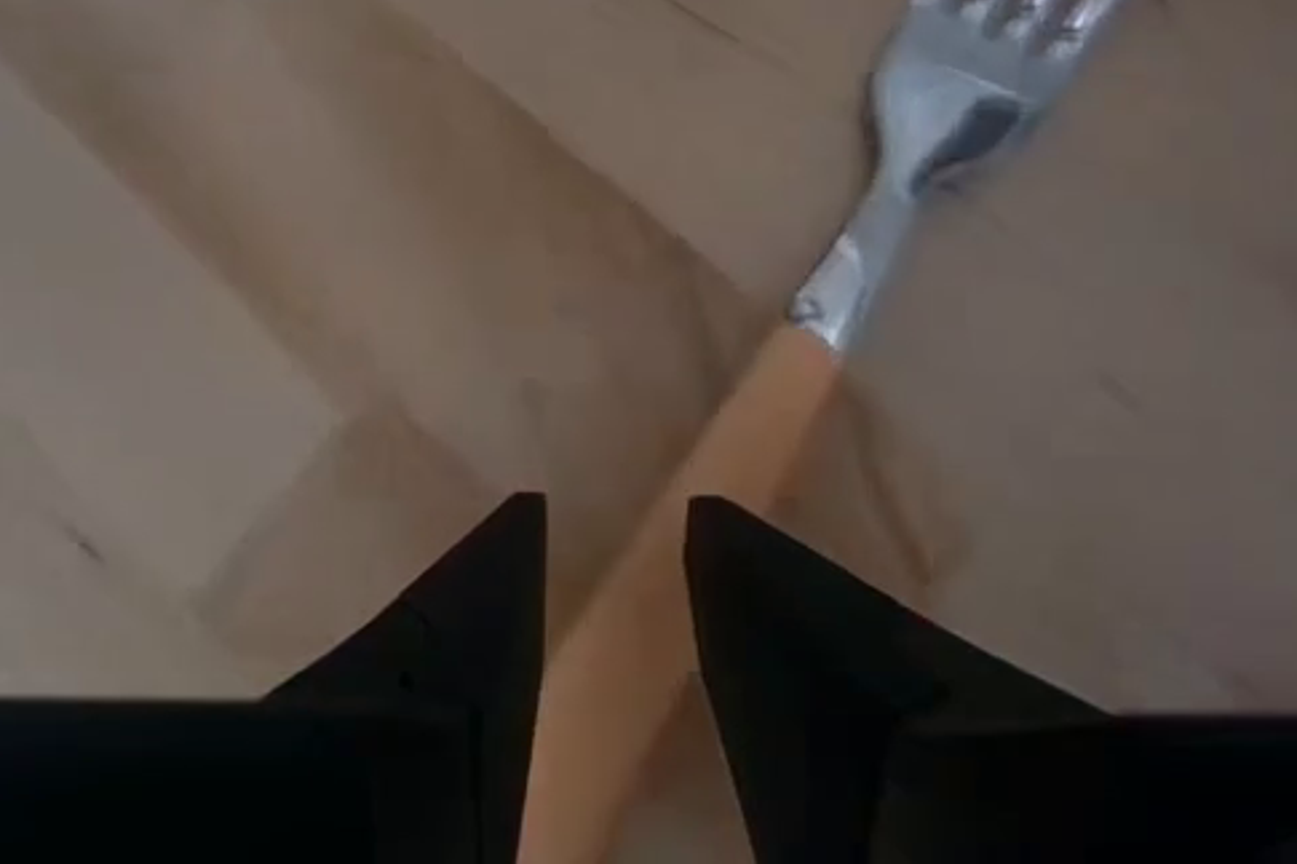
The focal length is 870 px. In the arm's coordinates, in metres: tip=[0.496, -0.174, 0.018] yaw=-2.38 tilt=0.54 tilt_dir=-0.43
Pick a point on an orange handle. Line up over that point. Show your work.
Orange handle: at (621, 664)
Spot straight below the gripper: (647, 539)
Error right in the picture: about -0.004 m
Error up in the picture: about -0.017 m
Picture right, in the arm's axes = (cos(yaw), sin(yaw)) = (cos(-2.38), sin(-2.38)) = (-0.724, -0.690)
Picture up, in the arm's axes = (-sin(yaw), cos(yaw)) = (0.690, -0.724)
Move = error right * picture right + error up * picture up = -0.004 * (-0.724, -0.690) + (-0.017) * (0.690, -0.724) = (-0.009, 0.015) m
New position = tip + move = (0.496, -0.174) + (-0.009, 0.015) = (0.487, -0.159) m
Distance to move = sqrt((-0.009)^2 + 0.015^2) = 0.017 m
Lined up before moving (within 0.02 m)? 0.017 < 0.02, so yes
